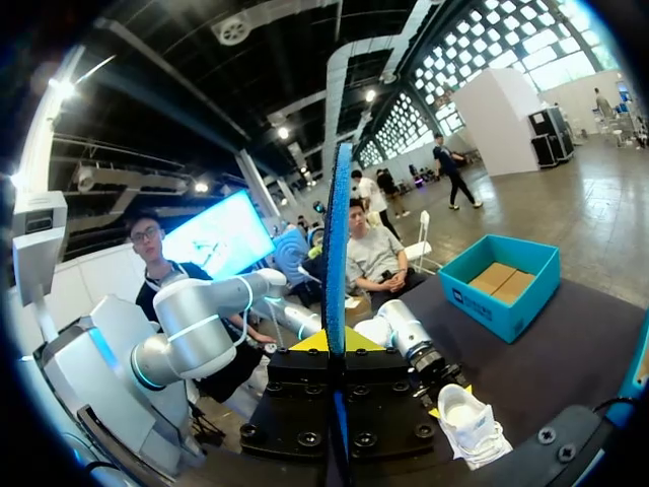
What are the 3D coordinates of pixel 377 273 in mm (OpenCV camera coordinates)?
(298, 184, 1617)

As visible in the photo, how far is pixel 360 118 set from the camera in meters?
7.221

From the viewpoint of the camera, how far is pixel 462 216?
12.335 feet

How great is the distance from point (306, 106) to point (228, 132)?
8.482ft

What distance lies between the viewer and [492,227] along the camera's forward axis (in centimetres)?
270.1

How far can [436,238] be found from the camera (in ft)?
11.695

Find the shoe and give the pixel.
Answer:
(473, 421)

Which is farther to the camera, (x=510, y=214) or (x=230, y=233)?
(x=510, y=214)

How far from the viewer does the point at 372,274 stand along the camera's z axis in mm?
1648

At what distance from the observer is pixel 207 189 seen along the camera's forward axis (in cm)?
587.8

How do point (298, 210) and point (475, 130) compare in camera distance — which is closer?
point (475, 130)

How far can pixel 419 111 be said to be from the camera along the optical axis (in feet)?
20.788

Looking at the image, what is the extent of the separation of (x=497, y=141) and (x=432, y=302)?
564.9 centimetres

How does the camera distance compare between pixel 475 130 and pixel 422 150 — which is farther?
pixel 422 150

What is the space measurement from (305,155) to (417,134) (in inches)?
172.97

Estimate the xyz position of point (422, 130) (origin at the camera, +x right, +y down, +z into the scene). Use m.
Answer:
(3.124, -4.461, 6.675)

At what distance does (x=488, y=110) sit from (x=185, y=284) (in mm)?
6166

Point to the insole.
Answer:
(336,245)

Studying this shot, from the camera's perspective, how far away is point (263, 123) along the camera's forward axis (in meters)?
5.668
